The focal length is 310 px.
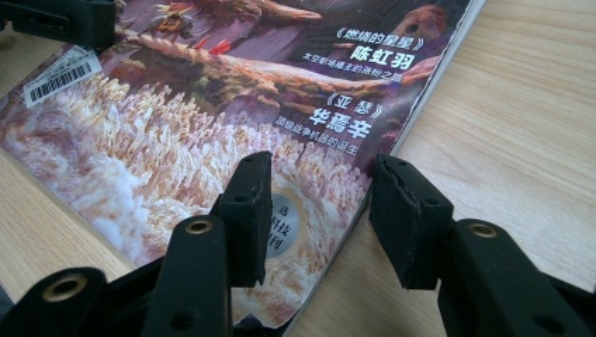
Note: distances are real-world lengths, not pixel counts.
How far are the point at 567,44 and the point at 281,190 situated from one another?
0.144 metres

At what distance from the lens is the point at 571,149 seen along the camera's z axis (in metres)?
0.114

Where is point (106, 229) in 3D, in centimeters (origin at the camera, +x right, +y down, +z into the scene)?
(-8.1, 2.6, 12.8)

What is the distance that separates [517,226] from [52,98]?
0.737 feet

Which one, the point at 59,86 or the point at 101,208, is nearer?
the point at 101,208

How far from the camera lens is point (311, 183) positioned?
0.097m

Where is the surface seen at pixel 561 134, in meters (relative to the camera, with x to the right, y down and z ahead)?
(0.103, -0.013, 0.118)

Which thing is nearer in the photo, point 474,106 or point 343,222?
point 343,222

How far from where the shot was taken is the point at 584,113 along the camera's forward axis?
4.72 inches

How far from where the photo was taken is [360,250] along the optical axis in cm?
10.5

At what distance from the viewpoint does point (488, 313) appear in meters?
0.049

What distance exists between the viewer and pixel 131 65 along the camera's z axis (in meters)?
0.157

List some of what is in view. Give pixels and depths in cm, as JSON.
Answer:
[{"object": "magazine", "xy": [232, 90], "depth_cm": 12.6}]

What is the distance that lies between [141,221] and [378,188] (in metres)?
0.088

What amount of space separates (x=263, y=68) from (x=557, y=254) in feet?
0.412

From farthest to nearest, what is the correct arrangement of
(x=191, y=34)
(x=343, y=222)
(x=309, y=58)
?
(x=191, y=34), (x=309, y=58), (x=343, y=222)

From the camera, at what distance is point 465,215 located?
11.0 centimetres

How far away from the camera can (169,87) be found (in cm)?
13.8
